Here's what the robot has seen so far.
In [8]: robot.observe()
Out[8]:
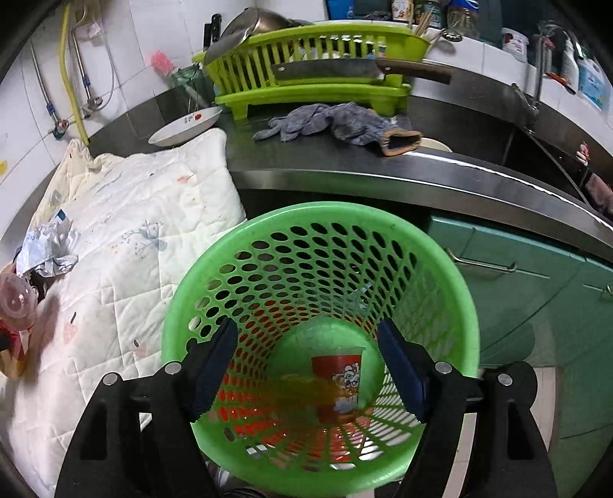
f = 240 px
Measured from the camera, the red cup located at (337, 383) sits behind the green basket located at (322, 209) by 6.0 cm.
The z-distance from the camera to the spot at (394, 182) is 23.2 cm.
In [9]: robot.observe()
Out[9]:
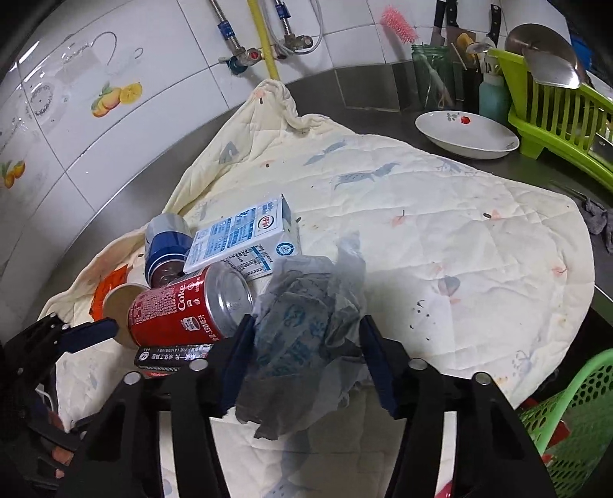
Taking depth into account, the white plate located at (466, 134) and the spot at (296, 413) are 46.4 cm apart.
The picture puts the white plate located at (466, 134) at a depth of 30.2 cm.
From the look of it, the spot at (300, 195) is 29.1 cm from the camera.
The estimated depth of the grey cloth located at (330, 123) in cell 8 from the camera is 28.9 cm.
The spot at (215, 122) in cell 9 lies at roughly 36.9 cm from the camera.
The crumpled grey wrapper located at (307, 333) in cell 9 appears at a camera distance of 10.8 cm.
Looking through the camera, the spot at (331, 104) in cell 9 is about 51.1 cm away.
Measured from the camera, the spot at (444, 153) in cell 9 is 28.5 cm away.
